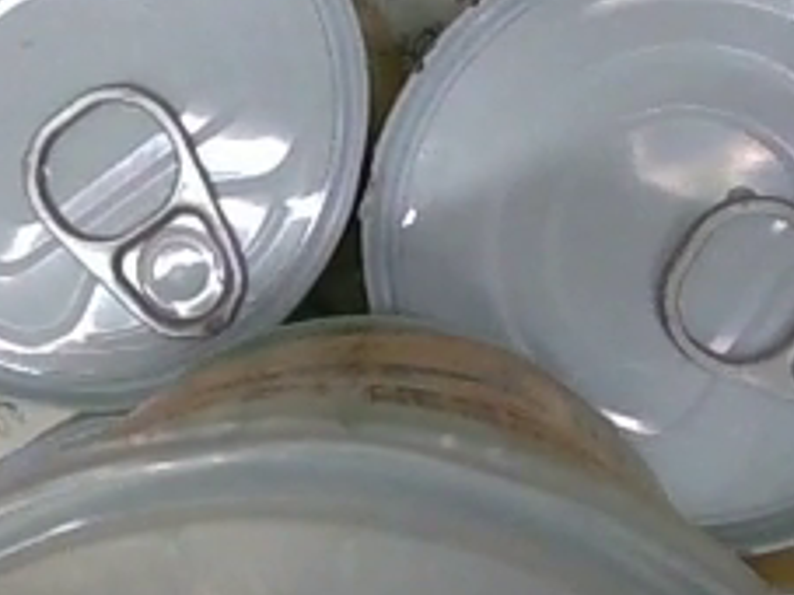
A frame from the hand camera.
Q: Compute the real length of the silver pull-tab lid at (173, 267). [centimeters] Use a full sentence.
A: End to end, the silver pull-tab lid at (173, 267) spans about 3.3 cm.
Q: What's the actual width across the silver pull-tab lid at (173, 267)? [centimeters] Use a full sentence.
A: Width-wise, the silver pull-tab lid at (173, 267) comes in at 1.9 cm.
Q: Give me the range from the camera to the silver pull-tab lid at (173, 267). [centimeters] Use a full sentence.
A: In camera coordinates, the silver pull-tab lid at (173, 267) has a depth of 16.9 cm.
